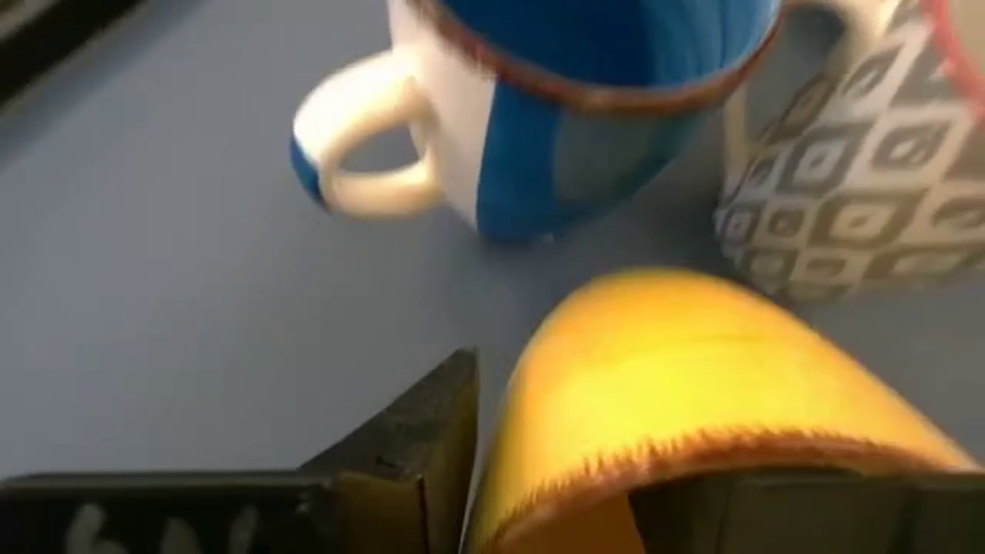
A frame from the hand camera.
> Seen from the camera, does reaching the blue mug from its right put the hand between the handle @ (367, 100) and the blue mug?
no
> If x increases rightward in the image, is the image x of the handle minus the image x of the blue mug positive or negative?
negative
